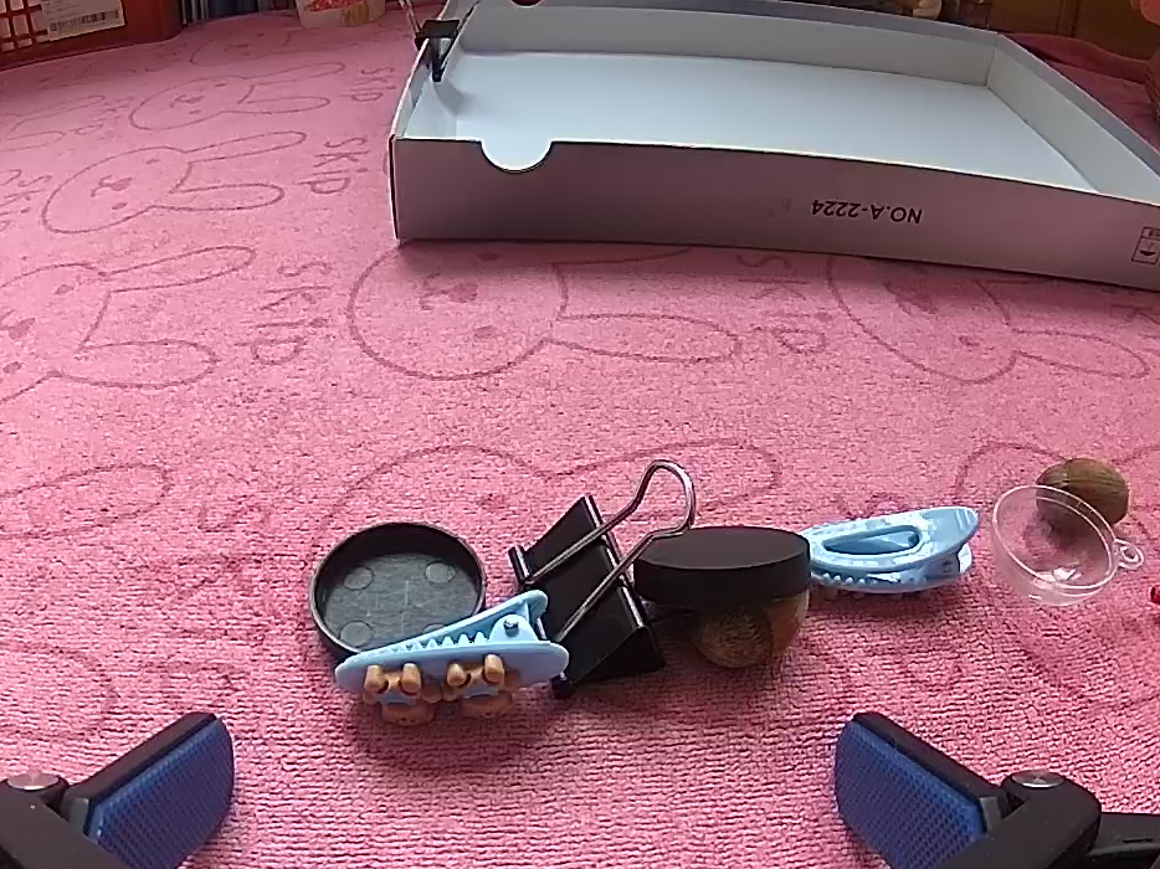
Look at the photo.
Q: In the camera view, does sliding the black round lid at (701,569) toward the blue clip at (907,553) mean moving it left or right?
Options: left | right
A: right
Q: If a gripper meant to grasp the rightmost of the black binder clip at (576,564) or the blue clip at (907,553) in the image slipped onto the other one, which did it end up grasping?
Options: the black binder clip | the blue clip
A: the black binder clip
